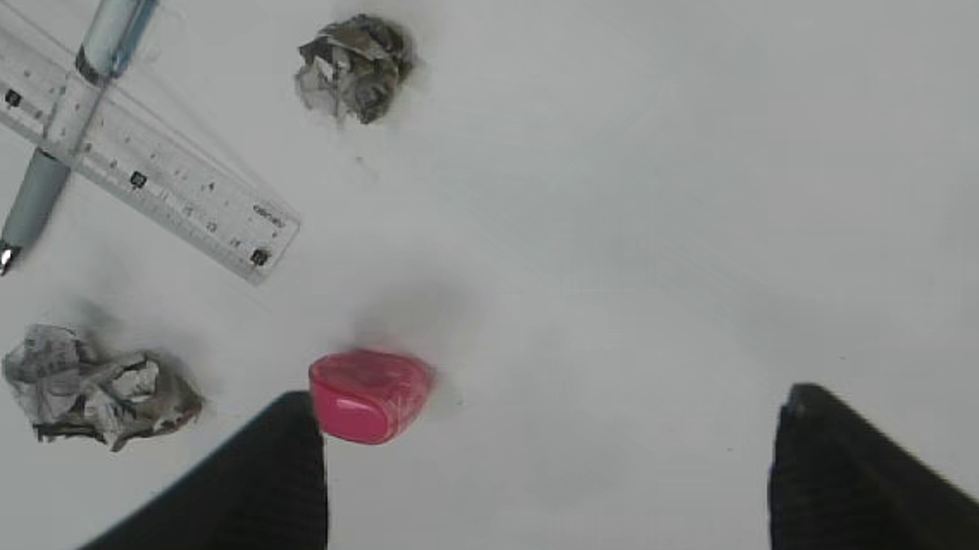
What's the fingertip-to-target distance if the target is the pink pencil sharpener?

About 0.177 m from the pink pencil sharpener.

